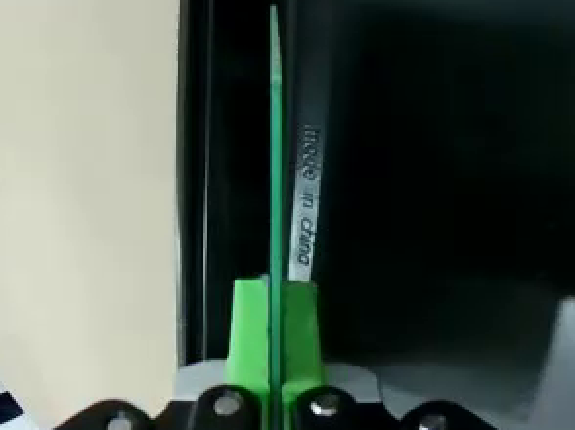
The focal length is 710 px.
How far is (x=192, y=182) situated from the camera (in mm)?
196

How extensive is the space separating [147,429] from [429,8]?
11.6 centimetres

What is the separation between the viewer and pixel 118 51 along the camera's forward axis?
0.275 metres

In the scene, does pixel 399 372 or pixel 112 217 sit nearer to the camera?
pixel 399 372

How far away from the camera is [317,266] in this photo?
213mm

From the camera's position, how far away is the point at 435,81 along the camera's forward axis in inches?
6.53

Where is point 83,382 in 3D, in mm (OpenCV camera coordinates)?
(-118, 100, 390)

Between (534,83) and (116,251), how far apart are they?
221 millimetres

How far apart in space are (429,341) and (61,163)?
22.5 cm

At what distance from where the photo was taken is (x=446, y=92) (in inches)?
6.45

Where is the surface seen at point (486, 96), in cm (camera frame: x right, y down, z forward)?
(4.6, -2.7, 15.6)

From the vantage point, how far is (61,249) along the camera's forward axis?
14.44 inches

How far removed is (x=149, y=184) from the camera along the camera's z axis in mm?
279

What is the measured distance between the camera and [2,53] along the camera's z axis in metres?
0.376

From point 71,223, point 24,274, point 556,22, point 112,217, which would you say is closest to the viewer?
point 556,22

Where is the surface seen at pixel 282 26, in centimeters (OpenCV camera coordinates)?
(-0.1, -5.4, 19.4)

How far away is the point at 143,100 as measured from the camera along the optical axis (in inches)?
10.56

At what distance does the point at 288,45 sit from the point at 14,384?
1.386 feet

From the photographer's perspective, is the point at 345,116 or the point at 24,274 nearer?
the point at 345,116

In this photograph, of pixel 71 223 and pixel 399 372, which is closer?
pixel 399 372

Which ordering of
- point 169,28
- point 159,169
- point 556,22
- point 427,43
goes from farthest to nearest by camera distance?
point 159,169 > point 169,28 > point 427,43 > point 556,22

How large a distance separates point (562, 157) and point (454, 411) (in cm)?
6.7
